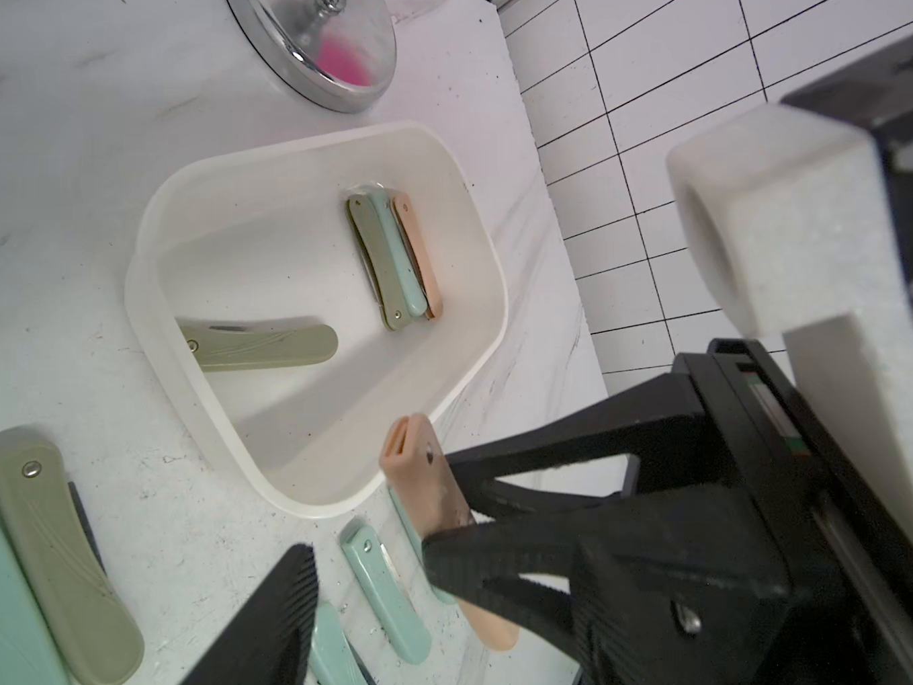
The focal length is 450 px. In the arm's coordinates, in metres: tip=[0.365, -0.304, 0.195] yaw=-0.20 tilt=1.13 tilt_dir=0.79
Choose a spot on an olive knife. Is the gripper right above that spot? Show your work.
Olive knife: at (261, 349)
Where the gripper would land: (427, 559)
Error right in the image ≈ 0.046 m (measured in the arm's xy plane; from this camera angle, the point appears left of the landing spot)
Error up in the image ≈ 0.085 m
Image right, in the arm's axes = (cos(yaw), sin(yaw)) = (cos(-0.20), sin(-0.20)) = (0.980, -0.199)
Image up, in the arm's axes = (-sin(yaw), cos(yaw)) = (0.199, 0.980)
Move = error right × image right + error up × image up = 0.046 × (0.980, -0.199) + 0.085 × (0.199, 0.980) = (0.062, 0.074) m
New position = tip + move = (0.365, -0.304) + (0.062, 0.074) = (0.427, -0.230) m
Length of the move = √(0.062² + 0.074²) = 0.097 m
Lined up (within 0.02 m)? 0.097 ≥ 0.02, so no
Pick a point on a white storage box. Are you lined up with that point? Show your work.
White storage box: at (261, 247)
Where the gripper would land: (427, 559)
Error right in the image ≈ 0.039 m (measured in the arm's xy plane; from this camera angle, the point appears left of the landing spot)
Error up in the image ≈ 0.146 m
Image right, in the arm's axes = (cos(yaw), sin(yaw)) = (cos(-0.20), sin(-0.20)) = (0.980, -0.199)
Image up, in the arm's axes = (-sin(yaw), cos(yaw)) = (0.199, 0.980)
Move = error right × image right + error up × image up = 0.039 × (0.980, -0.199) + 0.146 × (0.199, 0.980) = (0.067, 0.135) m
New position = tip + move = (0.365, -0.304) + (0.067, 0.135) = (0.432, -0.169) m
Length of the move = √(0.067² + 0.135²) = 0.151 m
Lined up (within 0.02 m)? 0.151 ≥ 0.02, so no
